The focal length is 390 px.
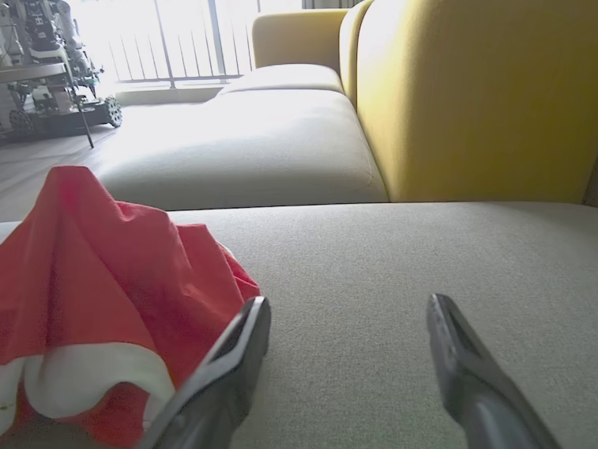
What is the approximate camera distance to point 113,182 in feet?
2.411

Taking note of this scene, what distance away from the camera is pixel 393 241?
38.4cm

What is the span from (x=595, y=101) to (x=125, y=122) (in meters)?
3.169

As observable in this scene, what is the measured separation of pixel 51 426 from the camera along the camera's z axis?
225 millimetres

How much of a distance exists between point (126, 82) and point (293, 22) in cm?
207.2

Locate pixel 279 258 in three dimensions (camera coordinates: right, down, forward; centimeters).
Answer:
(-1.8, 3.2, 36.4)

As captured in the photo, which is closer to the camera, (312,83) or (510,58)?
(510,58)

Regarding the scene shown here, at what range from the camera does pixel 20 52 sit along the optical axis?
8.922 feet

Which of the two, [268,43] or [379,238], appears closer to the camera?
[379,238]

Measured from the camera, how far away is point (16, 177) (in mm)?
2073

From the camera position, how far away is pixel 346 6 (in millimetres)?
3489

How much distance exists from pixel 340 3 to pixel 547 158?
11.133 ft

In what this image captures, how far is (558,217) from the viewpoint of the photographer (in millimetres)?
438

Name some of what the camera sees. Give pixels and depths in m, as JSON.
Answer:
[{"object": "garment", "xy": [65, 307], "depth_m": 0.194}]

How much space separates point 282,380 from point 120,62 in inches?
172.55

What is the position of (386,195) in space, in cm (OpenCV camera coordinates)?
(16.3, -5.3, 72.2)

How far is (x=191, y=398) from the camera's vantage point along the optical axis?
7.2cm

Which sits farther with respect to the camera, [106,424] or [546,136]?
[546,136]
